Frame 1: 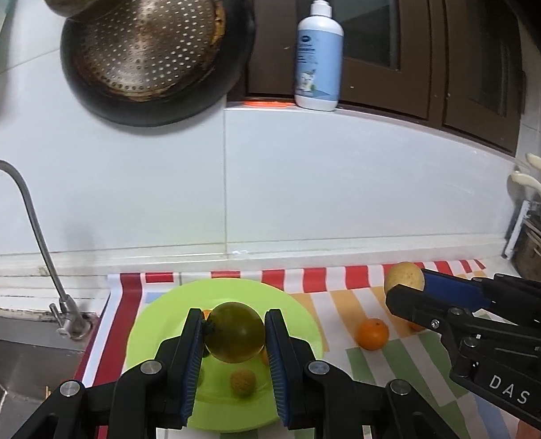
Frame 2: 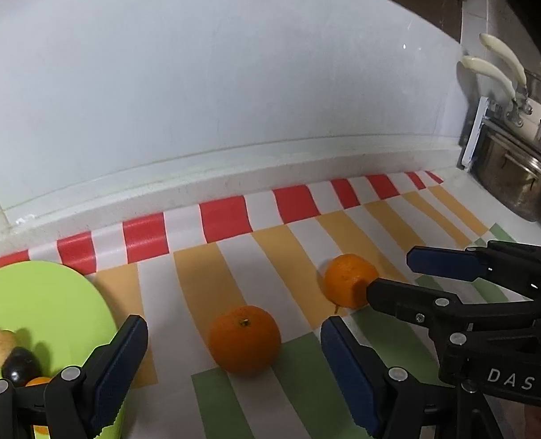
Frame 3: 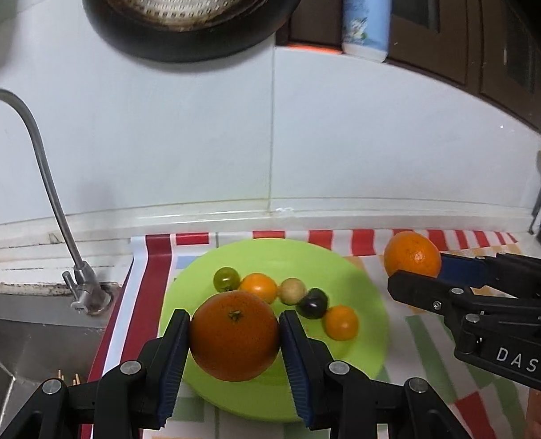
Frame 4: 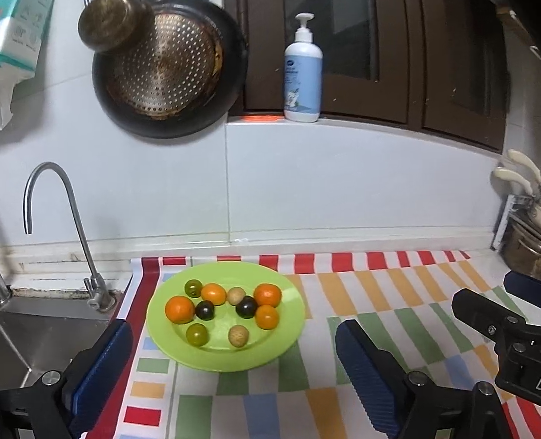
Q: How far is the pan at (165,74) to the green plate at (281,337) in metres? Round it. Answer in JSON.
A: {"result_m": 0.37}
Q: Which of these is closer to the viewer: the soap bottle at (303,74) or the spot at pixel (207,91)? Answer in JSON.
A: {"result": "spot at pixel (207,91)"}
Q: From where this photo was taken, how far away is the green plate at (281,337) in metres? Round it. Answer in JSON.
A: {"result_m": 0.32}
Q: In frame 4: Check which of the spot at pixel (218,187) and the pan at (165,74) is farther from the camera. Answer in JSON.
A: {"result": "spot at pixel (218,187)"}
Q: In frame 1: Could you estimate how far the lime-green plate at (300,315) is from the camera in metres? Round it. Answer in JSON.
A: {"result_m": 0.32}
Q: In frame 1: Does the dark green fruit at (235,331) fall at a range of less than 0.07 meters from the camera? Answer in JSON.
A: {"result": false}
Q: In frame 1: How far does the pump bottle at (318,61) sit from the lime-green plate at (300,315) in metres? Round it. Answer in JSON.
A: {"result_m": 0.32}
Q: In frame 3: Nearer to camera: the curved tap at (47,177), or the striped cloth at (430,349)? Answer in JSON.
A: {"result": "curved tap"}
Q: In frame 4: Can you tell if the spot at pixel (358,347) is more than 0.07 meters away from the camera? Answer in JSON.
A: {"result": true}
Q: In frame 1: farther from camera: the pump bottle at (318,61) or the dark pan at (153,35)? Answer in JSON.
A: {"result": "pump bottle"}
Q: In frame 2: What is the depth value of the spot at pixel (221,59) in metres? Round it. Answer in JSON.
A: {"result_m": 0.19}
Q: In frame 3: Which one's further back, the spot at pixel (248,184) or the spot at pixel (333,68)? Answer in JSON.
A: {"result": "spot at pixel (248,184)"}
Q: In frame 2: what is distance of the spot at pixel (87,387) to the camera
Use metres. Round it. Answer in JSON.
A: {"result_m": 0.06}
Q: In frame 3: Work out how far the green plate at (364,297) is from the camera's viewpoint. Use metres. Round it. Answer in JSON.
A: {"result_m": 0.27}
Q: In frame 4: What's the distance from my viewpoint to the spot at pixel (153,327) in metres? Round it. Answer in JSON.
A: {"result_m": 0.31}
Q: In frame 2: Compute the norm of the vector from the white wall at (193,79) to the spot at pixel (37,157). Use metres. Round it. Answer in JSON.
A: {"result_m": 0.14}
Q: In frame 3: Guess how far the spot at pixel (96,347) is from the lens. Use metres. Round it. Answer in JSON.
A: {"result_m": 0.22}
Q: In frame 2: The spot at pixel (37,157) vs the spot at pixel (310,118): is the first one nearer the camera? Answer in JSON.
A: {"result": true}
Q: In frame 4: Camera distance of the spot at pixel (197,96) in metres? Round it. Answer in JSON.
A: {"result_m": 0.33}
